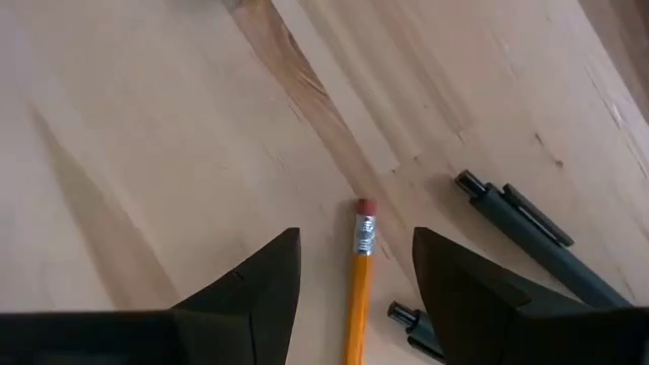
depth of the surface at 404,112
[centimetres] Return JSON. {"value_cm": 11.3}
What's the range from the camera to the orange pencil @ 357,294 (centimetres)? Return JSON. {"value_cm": 11.9}
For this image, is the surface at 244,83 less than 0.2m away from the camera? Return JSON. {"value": true}
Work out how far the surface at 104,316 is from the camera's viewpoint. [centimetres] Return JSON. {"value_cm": 3.4}
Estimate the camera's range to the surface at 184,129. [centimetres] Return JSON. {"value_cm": 12.1}
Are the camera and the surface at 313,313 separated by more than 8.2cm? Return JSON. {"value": true}
